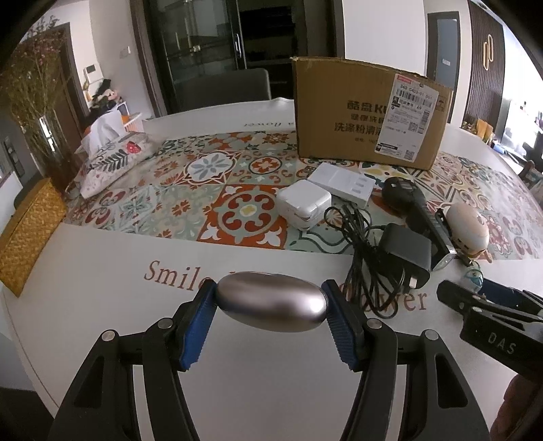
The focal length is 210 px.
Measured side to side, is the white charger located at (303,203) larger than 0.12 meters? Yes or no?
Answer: No
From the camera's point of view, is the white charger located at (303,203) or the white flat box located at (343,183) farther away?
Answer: I'd go with the white flat box.
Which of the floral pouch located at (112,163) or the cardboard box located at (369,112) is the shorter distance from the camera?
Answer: It's the cardboard box.
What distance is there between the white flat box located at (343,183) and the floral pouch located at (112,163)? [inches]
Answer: About 16.7 inches apart.
